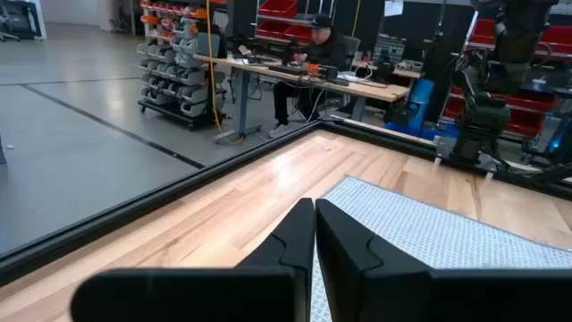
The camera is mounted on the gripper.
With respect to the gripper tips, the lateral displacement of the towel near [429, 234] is 187 mm right.
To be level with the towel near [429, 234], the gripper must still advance 251 mm.
